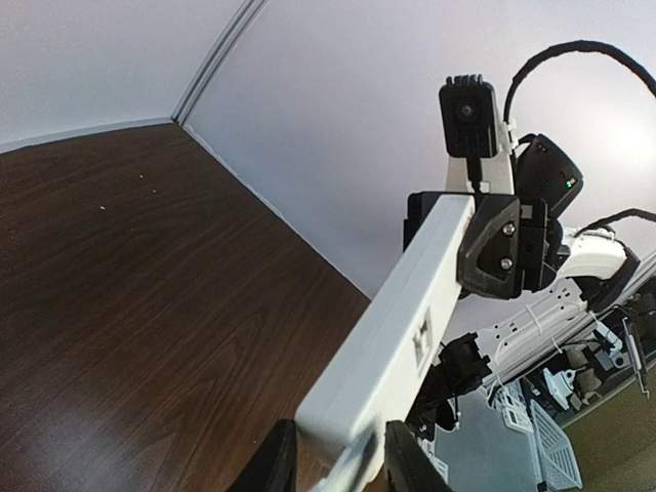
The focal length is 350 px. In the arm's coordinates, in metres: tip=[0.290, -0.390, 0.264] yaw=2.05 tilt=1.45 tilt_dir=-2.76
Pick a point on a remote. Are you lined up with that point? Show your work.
Remote: at (409, 329)
Where the gripper would land if it went straight down: (340, 435)
Offset right in the picture ≈ 0.005 m
Offset up in the picture ≈ 0.027 m
Picture right, in the arm's axes = (cos(yaw), sin(yaw)) = (cos(2.05), sin(2.05)) = (-0.461, 0.887)
Picture up, in the arm's axes = (-sin(yaw), cos(yaw)) = (-0.887, -0.461)
Move = offset right × picture right + offset up × picture up = 0.005 × (-0.461, 0.887) + 0.027 × (-0.887, -0.461) = (-0.026, -0.008) m
Goal = tip + move = (0.290, -0.390) + (-0.026, -0.008) = (0.264, -0.398) m
Length of the move = √((-0.026)² + (-0.008)²) = 0.027 m
Lined up (within 0.02 m)? 0.027 ≥ 0.02, so no
